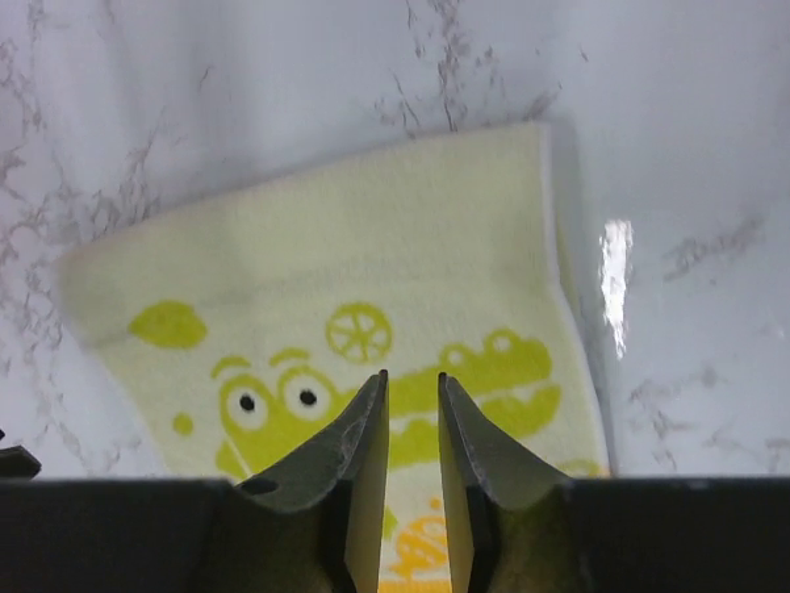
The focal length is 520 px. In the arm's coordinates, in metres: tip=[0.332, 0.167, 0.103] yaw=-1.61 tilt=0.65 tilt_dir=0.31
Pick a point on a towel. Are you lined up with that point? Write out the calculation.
Towel: at (243, 309)
Going straight down, the gripper lands at: (460, 316)
Offset right in the image ≈ -0.107 m
Offset up in the image ≈ -0.003 m
Image right, in the arm's axes = (cos(yaw), sin(yaw)) = (cos(-1.61), sin(-1.61)) = (-0.039, -0.999)
Image up, in the arm's axes = (-sin(yaw), cos(yaw)) = (0.999, -0.039)
Move = offset right × image right + offset up × image up = -0.107 × (-0.039, -0.999) + (-0.003) × (0.999, -0.039) = (0.001, 0.107) m
New position = tip + move = (0.332, 0.167) + (0.001, 0.107) = (0.333, 0.274) m
Length of the move = √(0.001² + 0.107²) = 0.107 m
Lined up (within 0.02 m)? 0.107 ≥ 0.02, so no
